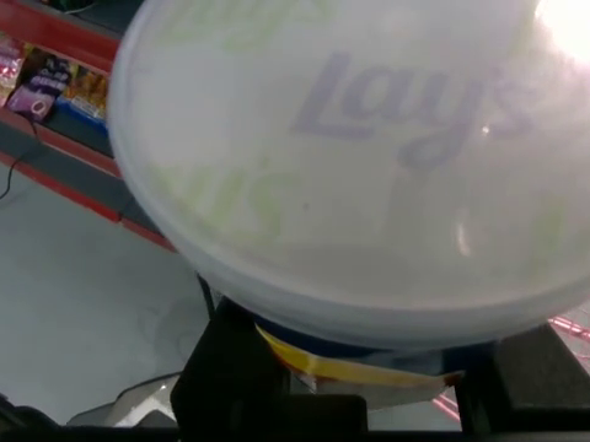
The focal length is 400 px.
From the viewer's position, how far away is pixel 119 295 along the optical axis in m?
1.285

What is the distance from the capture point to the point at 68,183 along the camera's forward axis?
134.7cm

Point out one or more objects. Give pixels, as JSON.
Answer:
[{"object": "lid", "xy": [406, 160]}]

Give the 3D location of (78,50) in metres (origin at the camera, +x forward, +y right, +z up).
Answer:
(0.422, -0.215, 0.170)

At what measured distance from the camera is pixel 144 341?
1.226 m

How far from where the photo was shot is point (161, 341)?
1221mm

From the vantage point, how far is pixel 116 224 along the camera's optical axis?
136.0cm

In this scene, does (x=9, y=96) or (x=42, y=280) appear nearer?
(x=9, y=96)

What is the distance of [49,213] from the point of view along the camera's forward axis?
141.7 cm

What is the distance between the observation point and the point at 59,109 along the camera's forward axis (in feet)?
3.039

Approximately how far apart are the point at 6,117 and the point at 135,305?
59.7 cm

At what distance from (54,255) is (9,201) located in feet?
0.929

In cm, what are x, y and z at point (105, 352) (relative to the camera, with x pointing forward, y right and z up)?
(122.9, -55.0, -38.6)

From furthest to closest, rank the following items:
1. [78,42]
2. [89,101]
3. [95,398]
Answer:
[95,398], [89,101], [78,42]

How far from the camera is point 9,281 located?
1357 mm

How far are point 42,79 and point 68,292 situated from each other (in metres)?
0.660

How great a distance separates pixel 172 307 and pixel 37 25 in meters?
0.951

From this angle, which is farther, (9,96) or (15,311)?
(15,311)
